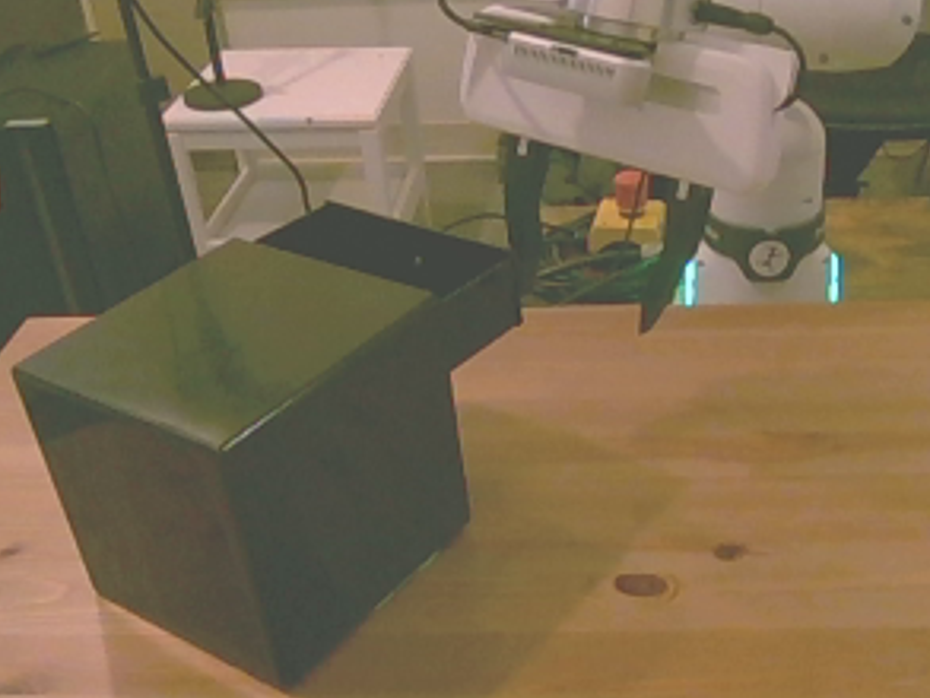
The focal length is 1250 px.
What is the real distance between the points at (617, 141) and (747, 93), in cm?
8.4
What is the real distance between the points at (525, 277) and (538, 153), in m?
0.08
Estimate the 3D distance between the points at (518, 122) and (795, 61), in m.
0.17
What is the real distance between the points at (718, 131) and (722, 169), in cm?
2.0
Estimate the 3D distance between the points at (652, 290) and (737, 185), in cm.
8.6
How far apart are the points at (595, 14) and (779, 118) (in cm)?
11.4
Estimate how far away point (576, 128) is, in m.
0.72
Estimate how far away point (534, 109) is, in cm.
73.0
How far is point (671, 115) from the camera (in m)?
0.69
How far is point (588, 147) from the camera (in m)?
0.72
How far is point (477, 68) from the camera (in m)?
0.74
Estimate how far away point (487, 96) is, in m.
0.74
